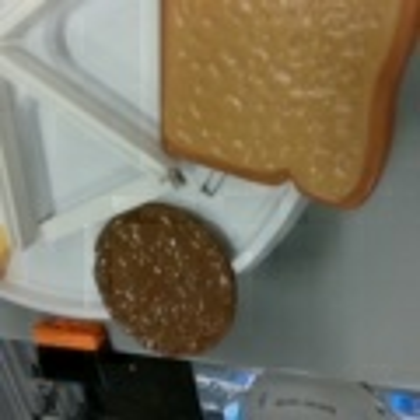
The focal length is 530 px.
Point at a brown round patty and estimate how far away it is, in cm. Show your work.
Pixel: (162, 274)
Opposite edges: (123, 214), (210, 345)
Size in pixels = sqrt((210 - 123)**2 + (345 - 214)**2) = 157 px
Physical size ~ 7.0 cm
Depth = focal length * physical size / size in pixels = 530 * 7.0 / 157 = 23.6 cm
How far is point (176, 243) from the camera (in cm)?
22.7
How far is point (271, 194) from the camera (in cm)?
20.9
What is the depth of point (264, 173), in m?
0.184
